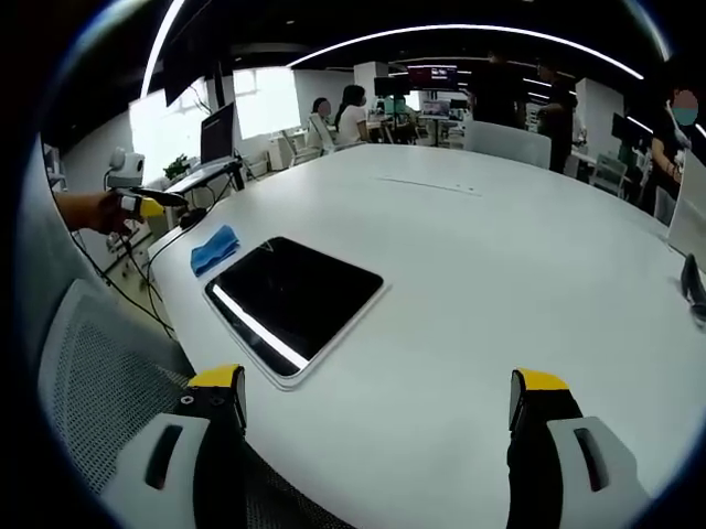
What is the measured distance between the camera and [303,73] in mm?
3898

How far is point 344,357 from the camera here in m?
0.197

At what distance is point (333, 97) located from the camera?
480.8cm

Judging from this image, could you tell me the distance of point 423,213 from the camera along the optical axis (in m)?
0.404

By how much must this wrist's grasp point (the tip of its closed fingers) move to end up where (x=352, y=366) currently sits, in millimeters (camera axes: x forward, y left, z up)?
(63, 17, -31)

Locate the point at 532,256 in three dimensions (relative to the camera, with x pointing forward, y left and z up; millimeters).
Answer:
(290, -270, 18)

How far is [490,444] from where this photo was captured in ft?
0.384

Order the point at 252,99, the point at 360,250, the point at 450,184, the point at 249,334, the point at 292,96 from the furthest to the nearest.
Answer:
1. the point at 292,96
2. the point at 252,99
3. the point at 450,184
4. the point at 360,250
5. the point at 249,334

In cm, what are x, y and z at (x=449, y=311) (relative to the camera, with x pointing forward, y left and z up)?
(22.9, -9.5, -4.6)

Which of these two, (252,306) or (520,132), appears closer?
(252,306)

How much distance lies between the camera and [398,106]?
10.004ft

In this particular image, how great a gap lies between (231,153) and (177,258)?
59.9cm

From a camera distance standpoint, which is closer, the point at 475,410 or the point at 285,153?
the point at 475,410

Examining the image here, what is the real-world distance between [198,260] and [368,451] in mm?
401

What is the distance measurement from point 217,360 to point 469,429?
244 mm

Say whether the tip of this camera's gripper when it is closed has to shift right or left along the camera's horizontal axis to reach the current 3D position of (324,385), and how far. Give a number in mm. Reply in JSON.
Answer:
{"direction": "left", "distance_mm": 40}

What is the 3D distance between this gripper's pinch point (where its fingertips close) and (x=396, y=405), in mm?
64

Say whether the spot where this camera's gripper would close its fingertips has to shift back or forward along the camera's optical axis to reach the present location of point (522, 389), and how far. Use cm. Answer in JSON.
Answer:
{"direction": "back", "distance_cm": 5.7}

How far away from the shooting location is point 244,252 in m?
0.363

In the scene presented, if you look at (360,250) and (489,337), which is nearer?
(489,337)

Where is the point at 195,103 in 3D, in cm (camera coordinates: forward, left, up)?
(256.3, 291.9, 294.6)

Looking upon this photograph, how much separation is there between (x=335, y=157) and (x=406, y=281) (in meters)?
0.802

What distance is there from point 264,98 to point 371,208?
16.397 ft

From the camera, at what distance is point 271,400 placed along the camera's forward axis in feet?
0.540

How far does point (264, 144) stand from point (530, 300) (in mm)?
5021

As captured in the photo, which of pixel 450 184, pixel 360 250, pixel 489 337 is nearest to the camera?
pixel 489 337

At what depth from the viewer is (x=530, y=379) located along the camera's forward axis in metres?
0.074
